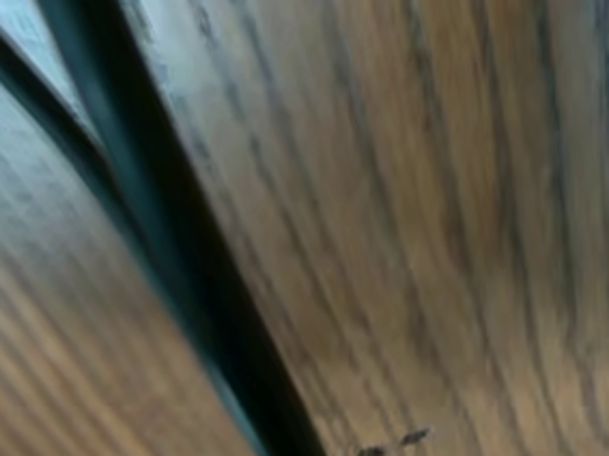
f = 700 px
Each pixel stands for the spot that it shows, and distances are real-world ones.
The distance of the spot at pixel (317,41) from the spot at pixel (562,392) is about 7.0 cm.
The distance from the camera to the spot at pixel (91,216) is 9.9 cm.
Compared with the spot at pixel (115,125), the spot at pixel (459,426) is farther from the lens by 3.5 cm.
Along the camera's viewing axis, the spot at pixel (317,41) is 7.8 cm out.
Given the spot at pixel (257,97) and the spot at pixel (562,392), the farther one from the lens is the spot at pixel (562,392).
The depth of the spot at pixel (194,452) is 13.3 cm.
